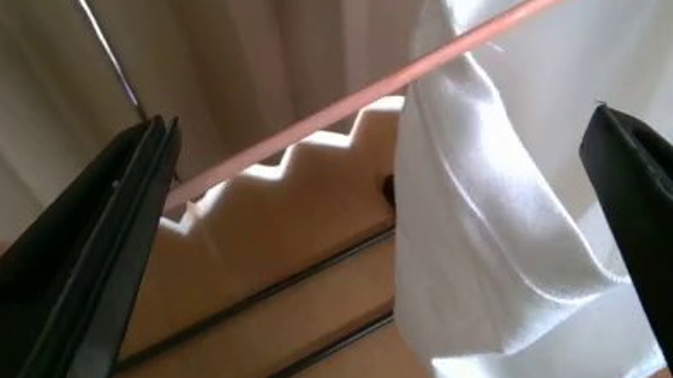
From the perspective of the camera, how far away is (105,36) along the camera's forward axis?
0.79 meters

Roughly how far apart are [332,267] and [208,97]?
1.510ft

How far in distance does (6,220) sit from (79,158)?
0.18m

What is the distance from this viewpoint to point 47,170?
3.097ft

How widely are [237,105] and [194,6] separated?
26.0 centimetres

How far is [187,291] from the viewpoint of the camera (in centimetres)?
120.7

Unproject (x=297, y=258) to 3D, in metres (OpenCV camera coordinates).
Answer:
(-0.085, 0.151, 1.236)

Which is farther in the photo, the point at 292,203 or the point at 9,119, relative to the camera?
the point at 292,203

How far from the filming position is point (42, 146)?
35.37 inches

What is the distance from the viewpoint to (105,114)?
0.92 m

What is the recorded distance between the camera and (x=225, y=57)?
0.93 m

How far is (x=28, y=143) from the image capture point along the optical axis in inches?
34.48

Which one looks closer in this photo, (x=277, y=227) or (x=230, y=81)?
(x=230, y=81)

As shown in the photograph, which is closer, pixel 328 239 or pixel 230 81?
pixel 230 81

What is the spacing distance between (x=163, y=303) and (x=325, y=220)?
0.39m

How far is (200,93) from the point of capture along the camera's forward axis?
97.7 cm

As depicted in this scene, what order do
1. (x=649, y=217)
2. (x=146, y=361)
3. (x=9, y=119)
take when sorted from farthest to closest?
(x=146, y=361) > (x=9, y=119) > (x=649, y=217)

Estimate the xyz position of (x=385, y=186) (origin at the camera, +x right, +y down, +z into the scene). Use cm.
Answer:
(11.5, -0.8, 132.1)

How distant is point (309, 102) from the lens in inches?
45.13

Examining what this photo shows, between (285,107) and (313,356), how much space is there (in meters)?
0.50

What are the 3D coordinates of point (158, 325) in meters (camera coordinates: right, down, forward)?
(-0.368, 0.281, 1.171)

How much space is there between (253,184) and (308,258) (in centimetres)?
23.8

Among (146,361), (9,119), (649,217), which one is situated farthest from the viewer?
(146,361)
